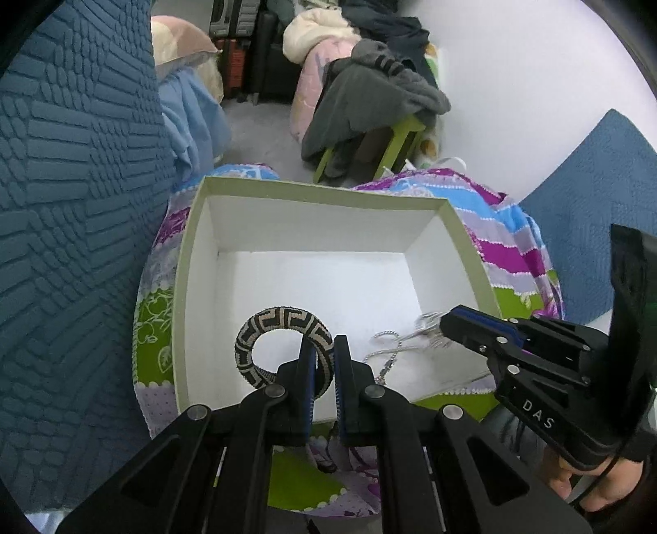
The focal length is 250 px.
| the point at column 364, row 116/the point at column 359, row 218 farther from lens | The point at column 364, row 116. |
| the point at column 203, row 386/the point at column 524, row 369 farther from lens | The point at column 203, row 386. |
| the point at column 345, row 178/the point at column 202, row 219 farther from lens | The point at column 345, row 178. |
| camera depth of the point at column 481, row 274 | 205 mm. |
